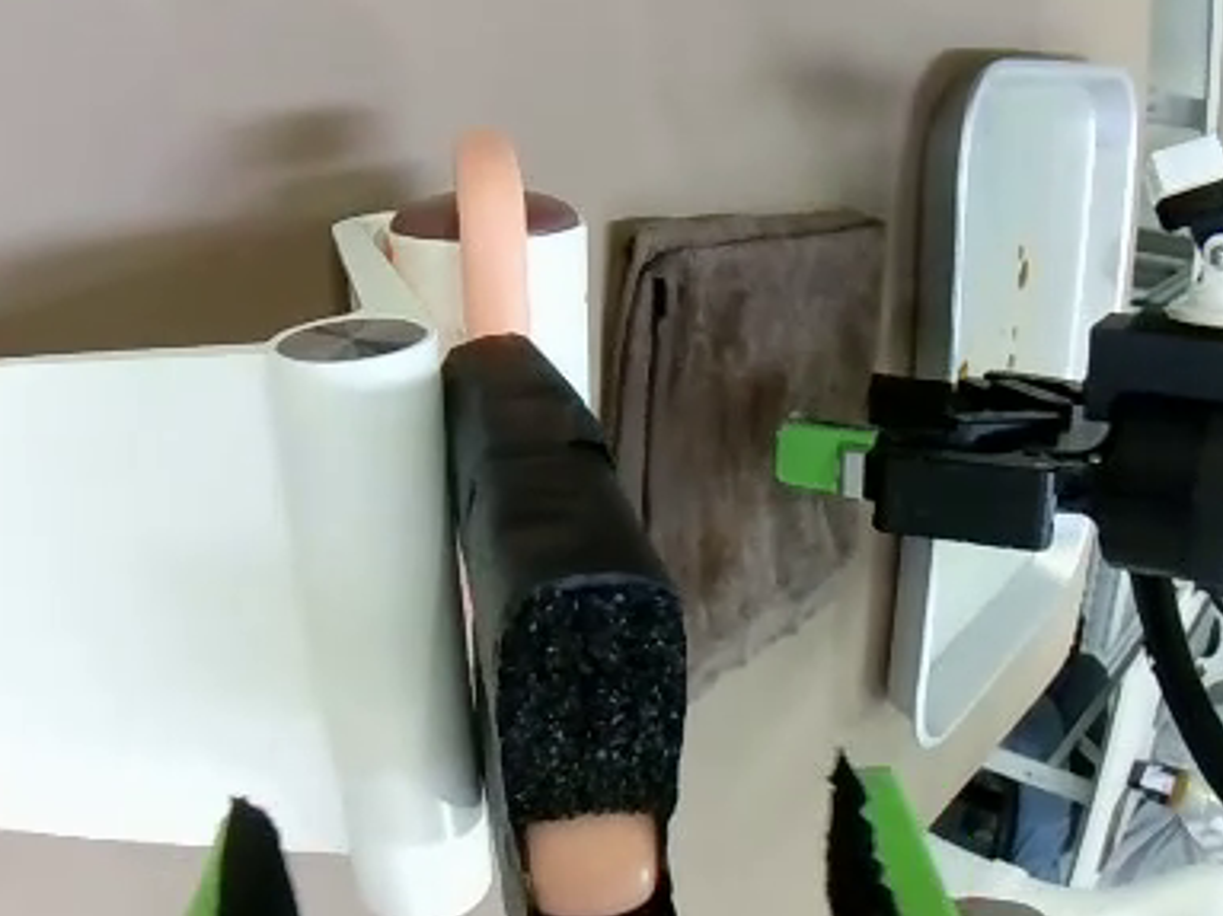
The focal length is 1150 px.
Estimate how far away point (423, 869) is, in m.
0.197
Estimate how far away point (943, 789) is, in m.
0.746
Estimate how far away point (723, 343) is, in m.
0.371
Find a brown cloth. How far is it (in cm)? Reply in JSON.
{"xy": [748, 314], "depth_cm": 37.9}
